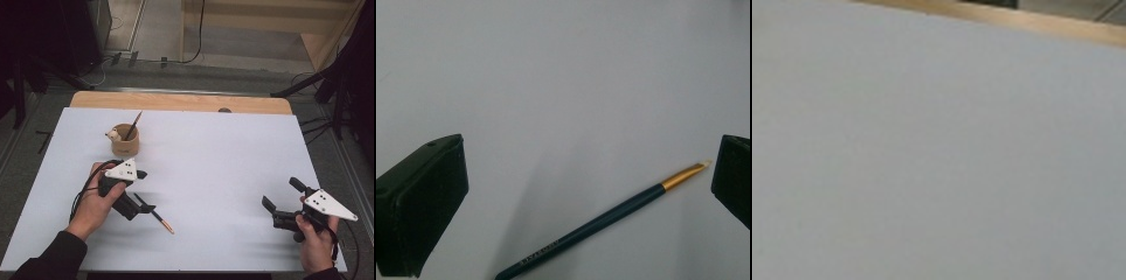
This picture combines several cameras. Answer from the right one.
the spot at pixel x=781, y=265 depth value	22.6 centimeters
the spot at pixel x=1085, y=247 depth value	22.8 centimeters
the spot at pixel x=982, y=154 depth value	29.5 centimeters
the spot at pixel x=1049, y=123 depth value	31.9 centimeters
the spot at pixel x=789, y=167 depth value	28.9 centimeters
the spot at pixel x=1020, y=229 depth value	24.1 centimeters
